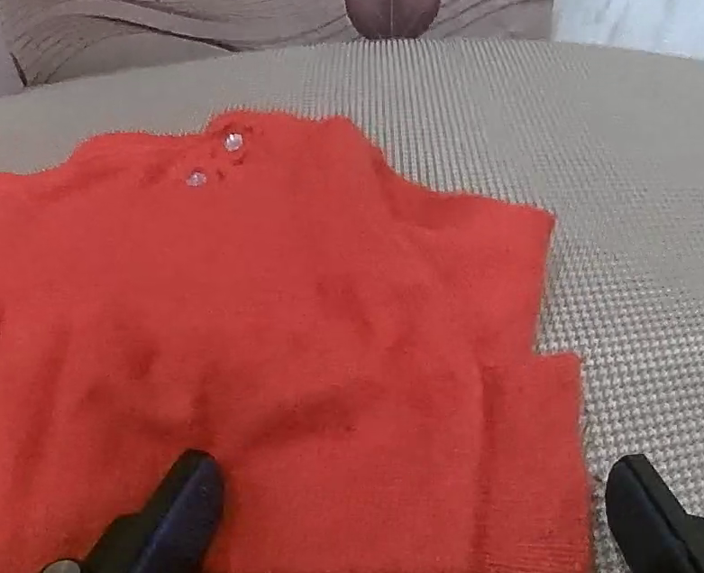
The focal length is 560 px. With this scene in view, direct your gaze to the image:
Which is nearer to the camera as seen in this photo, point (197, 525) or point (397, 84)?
point (197, 525)

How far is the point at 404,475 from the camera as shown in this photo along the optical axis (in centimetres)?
10.6

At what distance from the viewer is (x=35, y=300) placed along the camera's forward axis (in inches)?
6.23

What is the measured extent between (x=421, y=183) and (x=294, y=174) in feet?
0.15

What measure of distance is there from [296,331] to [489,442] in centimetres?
5.4

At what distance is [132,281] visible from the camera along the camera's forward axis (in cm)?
16.4

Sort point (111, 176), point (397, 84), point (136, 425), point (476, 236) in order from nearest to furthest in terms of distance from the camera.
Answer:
point (136, 425) < point (476, 236) < point (111, 176) < point (397, 84)

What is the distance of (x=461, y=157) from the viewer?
208mm

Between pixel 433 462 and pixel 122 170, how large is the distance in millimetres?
172

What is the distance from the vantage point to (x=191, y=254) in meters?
0.17

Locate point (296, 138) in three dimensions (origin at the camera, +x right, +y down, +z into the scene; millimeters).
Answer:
(-21, -54, 200)

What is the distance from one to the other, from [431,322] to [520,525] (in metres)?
0.05

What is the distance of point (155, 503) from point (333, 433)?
42 mm

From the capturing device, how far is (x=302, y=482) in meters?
0.11

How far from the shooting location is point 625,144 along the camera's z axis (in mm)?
209

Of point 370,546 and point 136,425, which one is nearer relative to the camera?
point 370,546

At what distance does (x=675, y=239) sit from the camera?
16.7 cm

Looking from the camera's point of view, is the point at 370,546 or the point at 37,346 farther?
the point at 37,346

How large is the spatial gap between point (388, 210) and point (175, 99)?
0.17 meters

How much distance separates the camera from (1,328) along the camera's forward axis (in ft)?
0.48

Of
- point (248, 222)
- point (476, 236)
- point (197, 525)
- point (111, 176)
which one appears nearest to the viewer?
point (197, 525)

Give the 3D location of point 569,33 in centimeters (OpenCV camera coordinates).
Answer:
(12.5, -15.2, 28.7)

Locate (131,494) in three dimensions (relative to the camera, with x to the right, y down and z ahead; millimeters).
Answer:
(-50, 45, 109)
